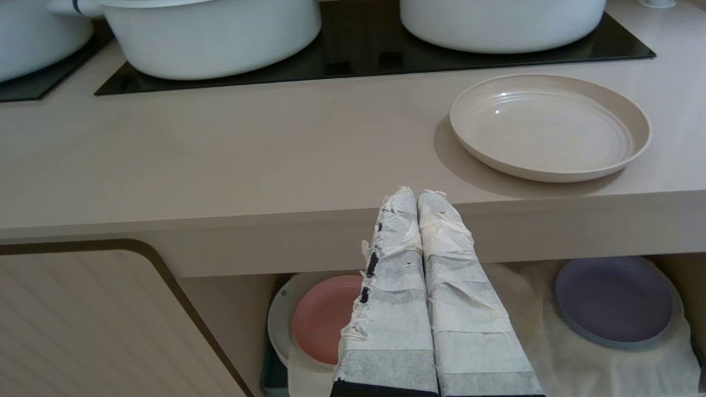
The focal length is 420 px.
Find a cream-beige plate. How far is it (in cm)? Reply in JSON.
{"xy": [549, 127], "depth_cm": 46.2}
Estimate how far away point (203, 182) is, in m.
0.44
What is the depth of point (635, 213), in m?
0.40
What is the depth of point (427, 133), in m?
0.47
